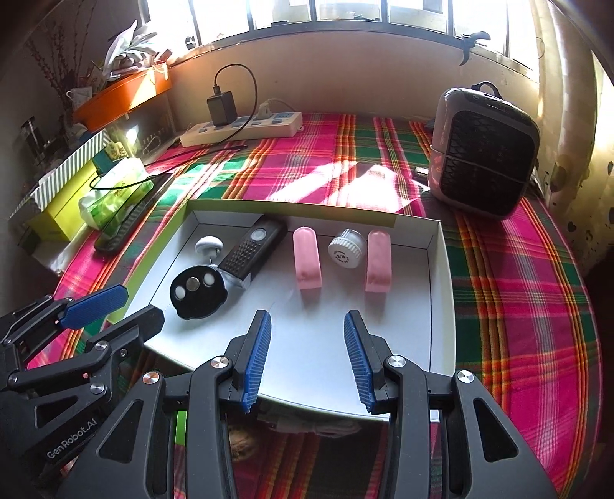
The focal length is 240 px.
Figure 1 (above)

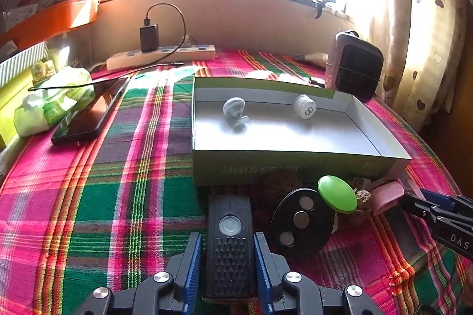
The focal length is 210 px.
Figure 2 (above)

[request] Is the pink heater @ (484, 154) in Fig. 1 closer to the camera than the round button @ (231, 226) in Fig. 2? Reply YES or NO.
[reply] NO.
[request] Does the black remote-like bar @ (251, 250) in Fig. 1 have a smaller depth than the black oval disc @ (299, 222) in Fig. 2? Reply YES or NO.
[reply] NO.
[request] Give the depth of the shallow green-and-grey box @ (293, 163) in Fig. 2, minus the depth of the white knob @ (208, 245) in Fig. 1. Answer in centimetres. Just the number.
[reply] -4.4
